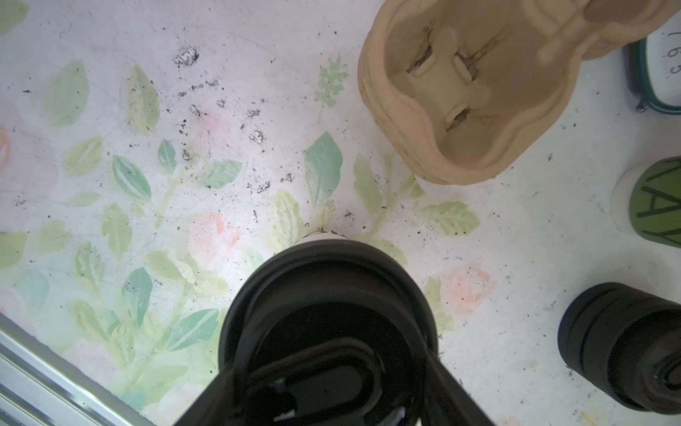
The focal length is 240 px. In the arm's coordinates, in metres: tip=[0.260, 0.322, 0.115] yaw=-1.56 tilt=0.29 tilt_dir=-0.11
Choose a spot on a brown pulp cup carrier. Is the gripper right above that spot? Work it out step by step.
Brown pulp cup carrier: at (469, 68)
Going straight down, the gripper lands at: (331, 361)
Error right in the image ≈ 0.099 m
Error up in the image ≈ 0.137 m
Image right, in the arm's axes = (cos(yaw), sin(yaw)) = (cos(-1.56), sin(-1.56)) = (0.011, -1.000)
Image up, in the arm's axes = (-sin(yaw), cos(yaw)) = (1.000, 0.011)
Move = error right · image right + error up · image up = 0.099 · (0.011, -1.000) + 0.137 · (1.000, 0.011) = (0.138, -0.097) m
Goal = tip + move = (0.260, 0.322) + (0.138, -0.097) = (0.398, 0.225) m
Distance to move = √(0.138² + (-0.097)²) = 0.169 m
Lined up (within 0.02 m)? 0.169 ≥ 0.02, so no
